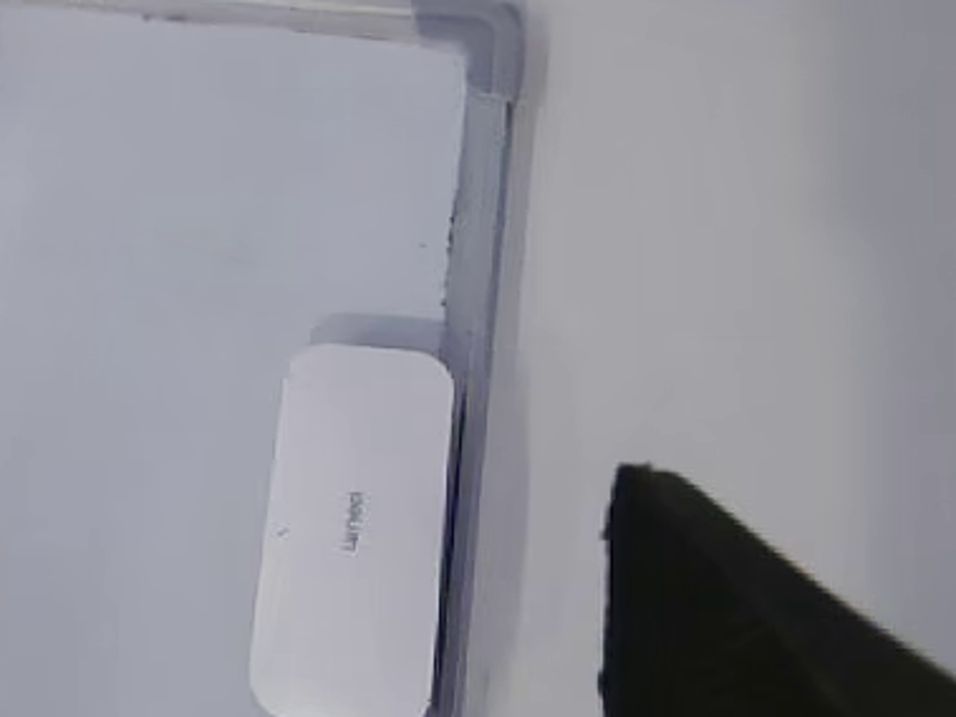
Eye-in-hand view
The approach depth from the fingertips to the eraser at column 354, row 536 is about 24.9 centimetres.
Taken left-right from the claw, the eraser at column 354, row 536 is located 2.8 centimetres to the right.
